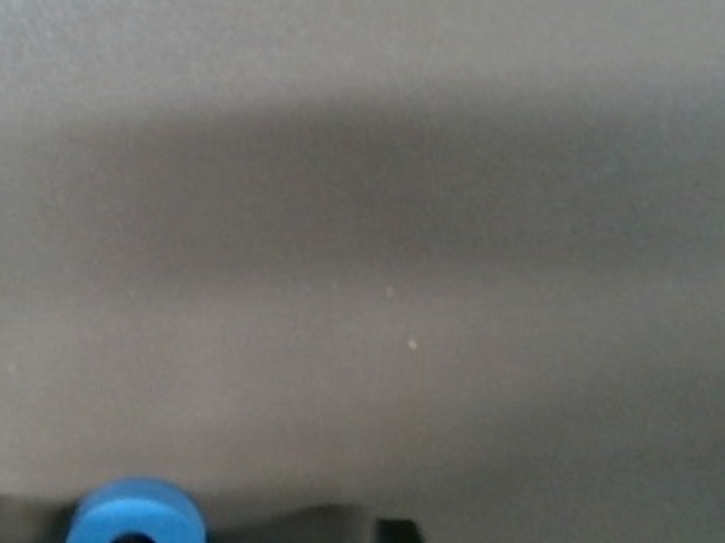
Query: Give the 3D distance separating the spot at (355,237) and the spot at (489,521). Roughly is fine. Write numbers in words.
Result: fifty-nine millimetres
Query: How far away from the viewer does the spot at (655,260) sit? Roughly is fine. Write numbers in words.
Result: one hundred fifty-nine millimetres
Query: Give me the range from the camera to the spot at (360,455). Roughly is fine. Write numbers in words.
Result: one hundred sixty millimetres
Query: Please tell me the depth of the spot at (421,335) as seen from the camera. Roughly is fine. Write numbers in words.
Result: one hundred fifty-seven millimetres
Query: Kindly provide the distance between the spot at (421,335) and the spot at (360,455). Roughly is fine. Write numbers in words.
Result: twenty-five millimetres
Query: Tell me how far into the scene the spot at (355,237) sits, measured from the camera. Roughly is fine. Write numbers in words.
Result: one hundred fifty-one millimetres
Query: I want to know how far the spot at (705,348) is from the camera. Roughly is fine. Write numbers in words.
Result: one hundred sixty-five millimetres
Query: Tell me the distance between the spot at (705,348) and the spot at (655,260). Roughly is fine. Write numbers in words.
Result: nineteen millimetres
